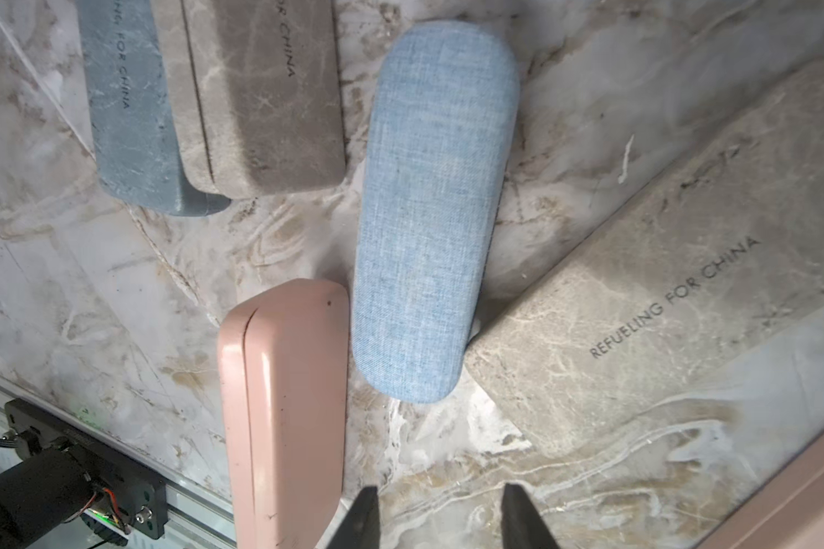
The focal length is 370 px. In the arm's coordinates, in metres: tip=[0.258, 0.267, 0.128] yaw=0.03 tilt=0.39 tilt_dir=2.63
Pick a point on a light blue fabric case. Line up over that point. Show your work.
Light blue fabric case: pixel (430, 211)
Going straight down, the gripper lands at: (504, 370)
Gap right in the image ≈ -0.031 m
Gap up in the image ≈ 0.064 m
Image right, in the arm's axes = (cos(yaw), sin(yaw)) = (cos(0.03), sin(0.03)) = (1.000, 0.030)
Image up, in the arm's axes = (-sin(yaw), cos(yaw)) = (-0.030, 1.000)
Move = gap right × image right + gap up × image up = -0.031 × (1.000, 0.030) + 0.064 × (-0.030, 1.000) = (-0.033, 0.063) m
New position = tip + move = (0.258, 0.267) + (-0.033, 0.063) = (0.225, 0.330) m
Distance to move = √((-0.033)² + 0.063²) = 0.071 m
Lined up before moving (within 0.02 m)? 0.071 ≥ 0.02, so no
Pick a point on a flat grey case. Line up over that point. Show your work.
Flat grey case: pixel (725, 251)
Going straight down, the gripper lands at: (504, 370)
Gap right in the image ≈ 0.075 m
Gap up in the image ≈ 0.054 m
Image right, in the arm's axes = (cos(yaw), sin(yaw)) = (cos(0.03), sin(0.03)) = (1.000, 0.030)
Image up, in the arm's axes = (-sin(yaw), cos(yaw)) = (-0.030, 1.000)
Move = gap right × image right + gap up × image up = 0.075 × (1.000, 0.030) + 0.054 × (-0.030, 1.000) = (0.073, 0.056) m
New position = tip + move = (0.258, 0.267) + (0.073, 0.056) = (0.331, 0.323) m
Distance to move = √(0.073² + 0.056²) = 0.092 m
Lined up before moving (within 0.02 m)? 0.092 ≥ 0.02, so no
